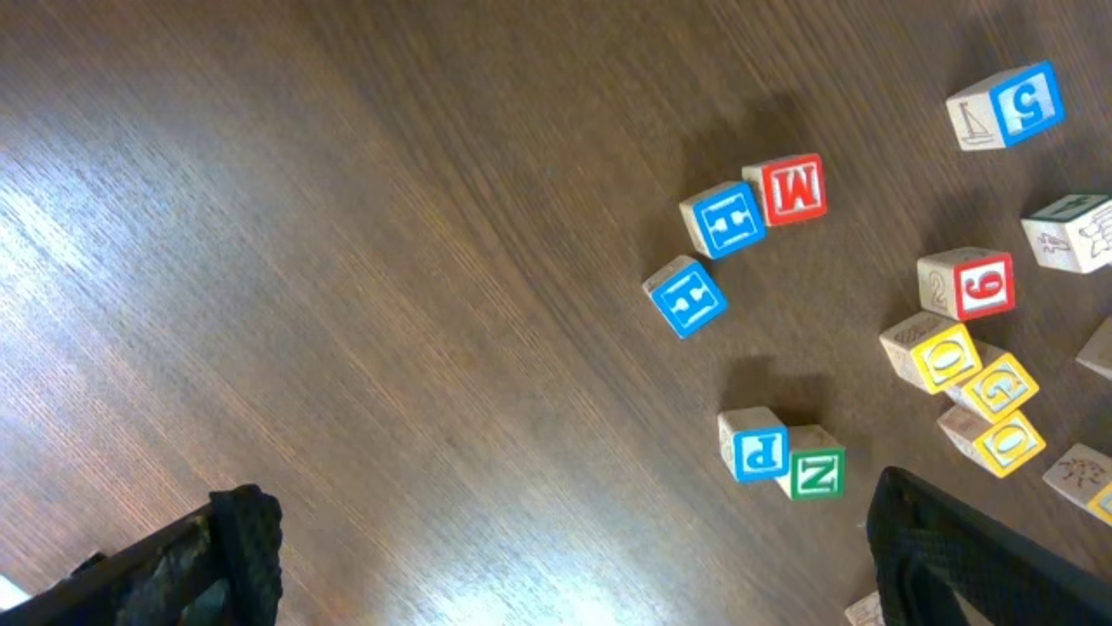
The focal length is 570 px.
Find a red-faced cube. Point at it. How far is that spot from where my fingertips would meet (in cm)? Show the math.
Where the fingertips would meet: pixel (550, 514), depth ≈ 9.5 cm
Red-faced cube: pixel (786, 179), depth ≈ 27.6 cm
Forward = object depth - fingertip depth = 27.6 - 9.5 = 18.1 cm
Right of the fingertips ≈ 11.4 cm
Down from the fingertips ≈ -10.0 cm
Straight-line distance = sqrt(forward^2 + right^2 + down^2) = sqrt(18.1^2 + 11.4^2 + (-10.0)^2) = 23.6 cm
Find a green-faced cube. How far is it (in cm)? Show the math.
Location: (812, 480)
Opposite edges: (811, 426), (811, 499)
Apparent span = 499 - 426 = 73 px
Actual span ≈ 4.1 cm
Depth = focal length * actual span / apparent span = 570 * 4.1 / 73 = 32.0 cm
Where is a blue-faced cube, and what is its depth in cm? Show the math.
Location: (685, 294)
Opposite edges: (666, 268), (706, 322)
Apparent span = sqrt((706 - 666)^2 + (322 - 268)^2) = 67 px
Actual span ≈ 3.5 cm
Depth = focal length * actual span / apparent span = 570 * 3.5 / 67 = 29.8 cm
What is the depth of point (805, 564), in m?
0.361
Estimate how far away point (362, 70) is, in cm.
29.3
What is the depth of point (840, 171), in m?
0.305
